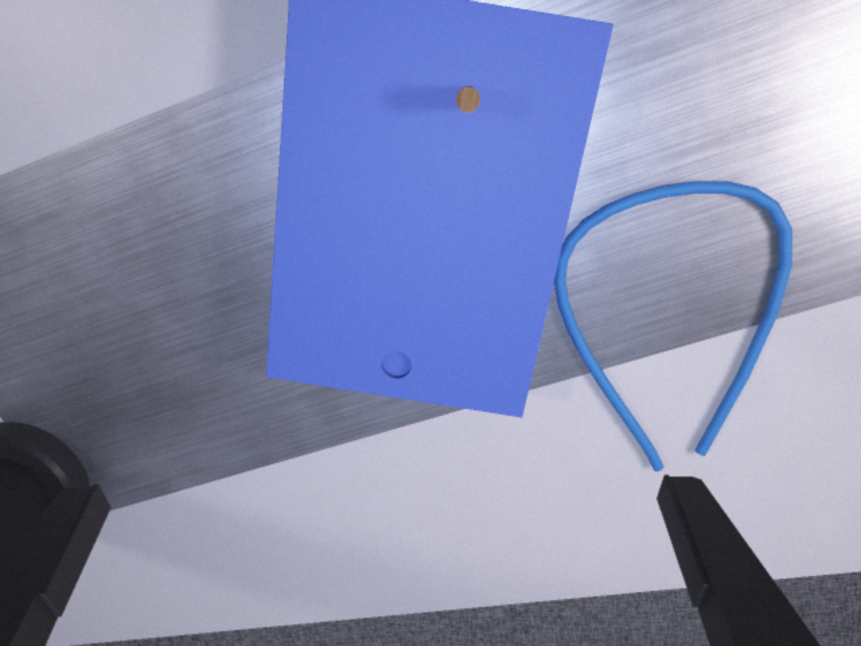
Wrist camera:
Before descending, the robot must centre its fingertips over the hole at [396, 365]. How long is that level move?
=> 3.3in.
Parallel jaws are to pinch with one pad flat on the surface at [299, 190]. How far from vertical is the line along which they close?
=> 0 degrees.
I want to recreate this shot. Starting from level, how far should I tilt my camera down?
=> 69 degrees.
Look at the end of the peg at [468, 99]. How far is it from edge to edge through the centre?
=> 0.4in.
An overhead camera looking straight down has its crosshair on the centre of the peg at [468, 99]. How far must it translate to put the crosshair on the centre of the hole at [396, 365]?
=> 5.7in.
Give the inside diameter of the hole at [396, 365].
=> 0.7in.
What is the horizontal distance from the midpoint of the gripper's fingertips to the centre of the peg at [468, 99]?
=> 2.3in.
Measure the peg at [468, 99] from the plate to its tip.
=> 1.2in.
